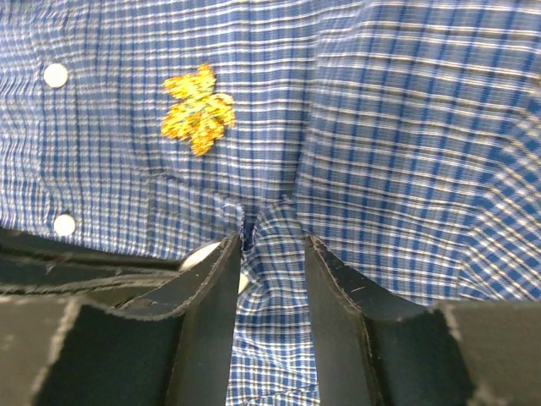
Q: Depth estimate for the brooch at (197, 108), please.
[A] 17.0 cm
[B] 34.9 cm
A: A
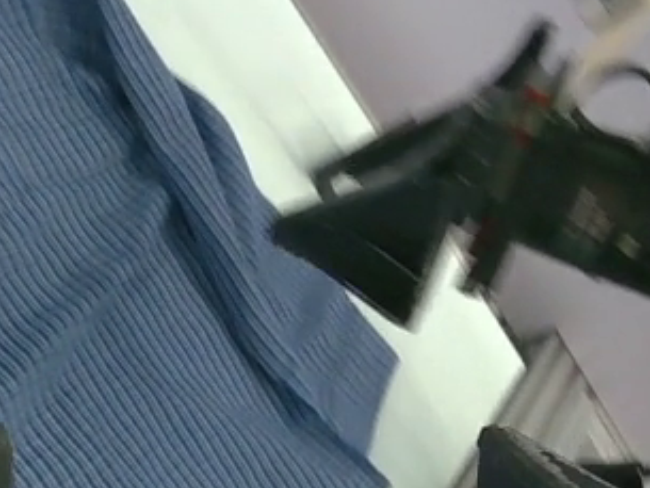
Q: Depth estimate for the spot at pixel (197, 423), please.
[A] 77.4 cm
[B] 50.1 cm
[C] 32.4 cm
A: B
